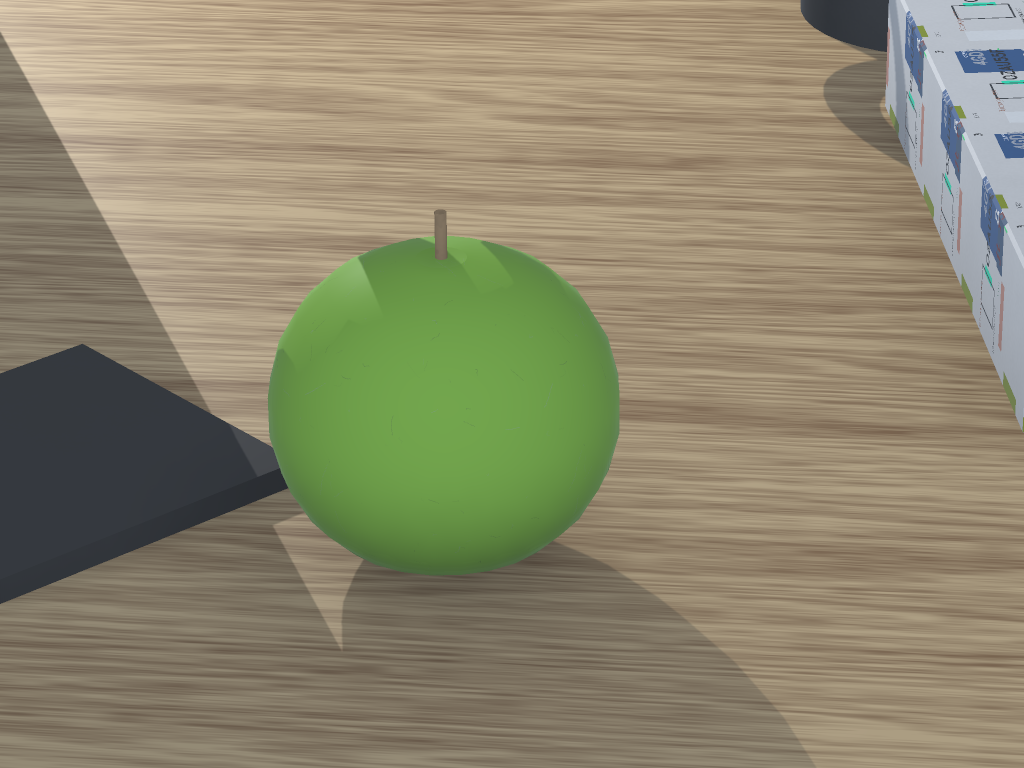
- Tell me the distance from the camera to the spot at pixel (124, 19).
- 1.104 meters, roughly.
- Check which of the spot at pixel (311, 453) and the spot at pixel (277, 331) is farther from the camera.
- The spot at pixel (277, 331) lies farther out.
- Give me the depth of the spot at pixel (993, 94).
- Roughly 0.945 meters.
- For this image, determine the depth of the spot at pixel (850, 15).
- Around 1.077 meters.
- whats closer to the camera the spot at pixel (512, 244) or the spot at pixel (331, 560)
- The spot at pixel (331, 560) is closer.
